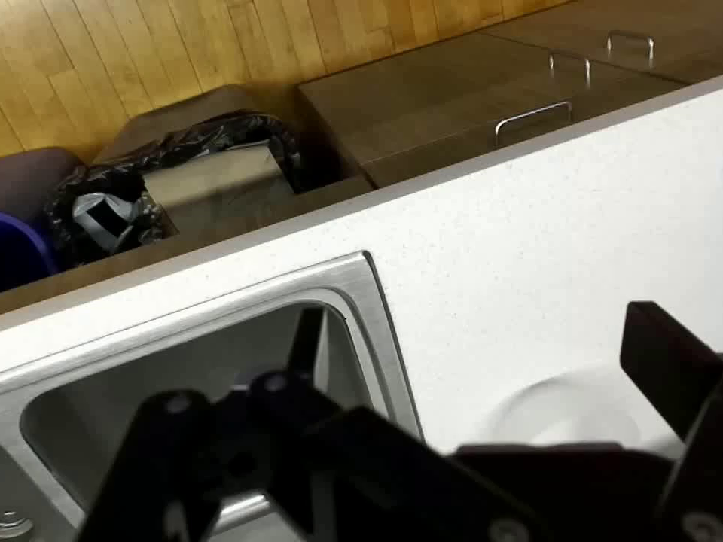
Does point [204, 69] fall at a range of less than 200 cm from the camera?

yes

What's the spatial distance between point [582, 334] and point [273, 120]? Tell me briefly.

The straight-line distance between point [582, 334] and point [273, 120] is 56.2 cm.

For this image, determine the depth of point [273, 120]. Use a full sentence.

The distance between the camera and point [273, 120] comes out to 88.4 cm.

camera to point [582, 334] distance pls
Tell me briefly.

The camera sees point [582, 334] at a depth of 69.5 cm.

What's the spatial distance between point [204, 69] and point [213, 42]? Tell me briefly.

distance from point [204, 69] to point [213, 42] is roughly 6.0 cm

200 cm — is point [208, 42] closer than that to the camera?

yes

